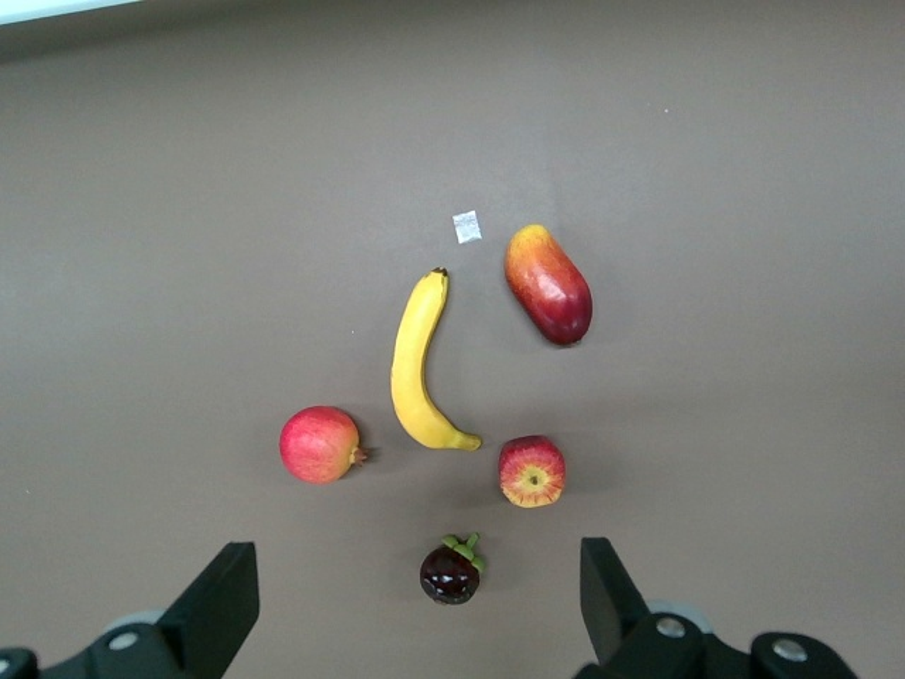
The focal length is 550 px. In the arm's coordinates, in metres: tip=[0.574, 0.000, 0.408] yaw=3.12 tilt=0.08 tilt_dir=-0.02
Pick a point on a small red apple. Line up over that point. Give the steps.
Small red apple: pixel (532, 463)
Where the gripper would land: (480, 369)
Gap right in the image ≈ 0.050 m
Gap up in the image ≈ -0.082 m
Image right, in the arm's axes = (cos(yaw), sin(yaw)) = (cos(3.12), sin(3.12)) = (-1.000, 0.022)
Image up, in the arm's axes = (-sin(yaw), cos(yaw)) = (-0.022, -1.000)
Move = gap right * image right + gap up * image up = 0.050 * (-1.000, 0.022) + (-0.082) * (-0.022, -1.000) = (-0.048, 0.083) m
Target = tip + move = (0.574, 0.000) + (-0.048, 0.083) = (0.526, 0.083) m
Length of the move = sqrt((-0.048)^2 + 0.083^2) = 0.096 m
Lined up before the move (within 0.02 m)? 0.096 >= 0.02, so no
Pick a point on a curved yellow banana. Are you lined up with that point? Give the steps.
Curved yellow banana: pixel (419, 416)
Where the gripper would land: (480, 369)
Gap right in the image ≈ -0.061 m
Gap up in the image ≈ -0.042 m
Image right, in the arm's axes = (cos(yaw), sin(yaw)) = (cos(3.12), sin(3.12)) = (-1.000, 0.022)
Image up, in the arm's axes = (-sin(yaw), cos(yaw)) = (-0.022, -1.000)
Move = gap right * image right + gap up * image up = -0.061 * (-1.000, 0.022) + (-0.042) * (-0.022, -1.000) = (0.062, 0.041) m
Target = tip + move = (0.574, 0.000) + (0.062, 0.041) = (0.636, 0.041) m
Length of the move = sqrt(0.062^2 + 0.041^2) = 0.074 m
Lined up (within 0.02 m)? 0.074 >= 0.02, so no
